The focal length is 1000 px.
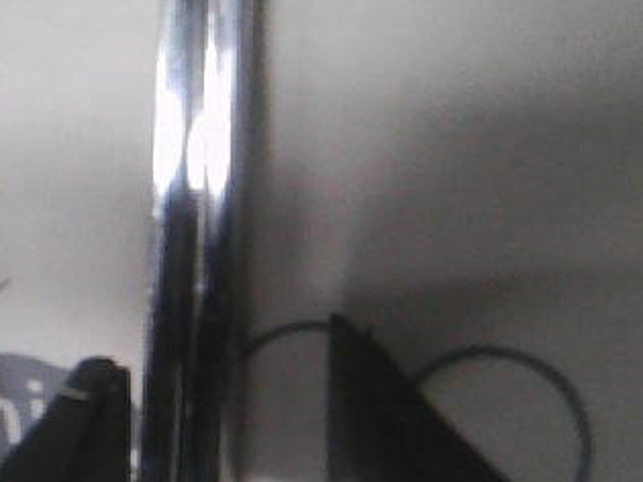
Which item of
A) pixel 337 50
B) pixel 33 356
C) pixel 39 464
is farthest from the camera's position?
pixel 33 356

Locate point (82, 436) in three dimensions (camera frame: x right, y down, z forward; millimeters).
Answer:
(-22, 18, 92)

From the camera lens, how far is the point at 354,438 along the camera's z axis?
10.1cm

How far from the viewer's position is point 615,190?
0.118 meters

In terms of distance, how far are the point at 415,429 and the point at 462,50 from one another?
4.4 centimetres

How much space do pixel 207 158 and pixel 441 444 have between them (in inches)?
1.80

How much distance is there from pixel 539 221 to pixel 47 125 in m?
0.062

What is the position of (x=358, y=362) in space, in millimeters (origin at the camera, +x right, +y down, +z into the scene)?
(4, 13, 109)

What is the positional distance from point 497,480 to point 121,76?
0.066m

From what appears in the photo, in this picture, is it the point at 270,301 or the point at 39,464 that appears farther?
the point at 270,301

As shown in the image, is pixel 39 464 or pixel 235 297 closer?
pixel 39 464

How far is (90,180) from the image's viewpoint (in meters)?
0.129

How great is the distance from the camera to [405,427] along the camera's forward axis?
0.095m

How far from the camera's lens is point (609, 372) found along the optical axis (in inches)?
4.92

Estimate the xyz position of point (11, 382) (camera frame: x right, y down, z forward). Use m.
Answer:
(-0.044, 0.020, 0.141)

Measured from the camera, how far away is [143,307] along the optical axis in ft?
0.439

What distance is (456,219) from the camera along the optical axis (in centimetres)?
12.2

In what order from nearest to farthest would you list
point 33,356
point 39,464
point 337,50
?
point 39,464 → point 337,50 → point 33,356

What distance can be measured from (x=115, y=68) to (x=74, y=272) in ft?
0.095

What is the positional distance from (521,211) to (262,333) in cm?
3.6

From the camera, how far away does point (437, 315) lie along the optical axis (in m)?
0.127

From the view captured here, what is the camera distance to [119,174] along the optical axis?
12.8 cm

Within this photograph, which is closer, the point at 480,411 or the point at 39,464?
the point at 39,464
